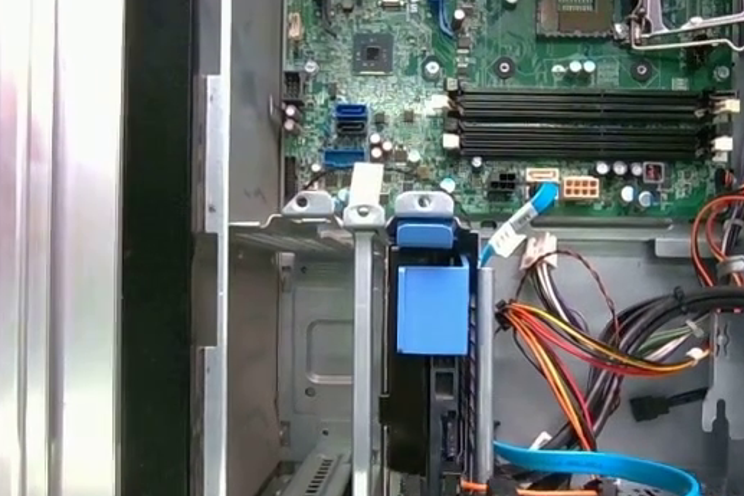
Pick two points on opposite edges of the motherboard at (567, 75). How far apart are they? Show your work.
True size ≈ 24.0 cm
Opposite edges: (284, 75), (731, 75)
Size in the image = 731 − 284 = 447 px
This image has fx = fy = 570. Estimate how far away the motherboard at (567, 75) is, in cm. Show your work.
Distance from the camera = focal length × true size / size in the image = 570 × 24.0 / 447 = 30.6 cm
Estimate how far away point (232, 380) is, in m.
0.232
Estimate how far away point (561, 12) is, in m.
0.305
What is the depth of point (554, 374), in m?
0.251
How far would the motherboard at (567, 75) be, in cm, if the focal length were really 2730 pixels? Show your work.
Distance from the camera = focal length × true size / size in the image = 2730 × 24.0 / 447 = 146.6 cm
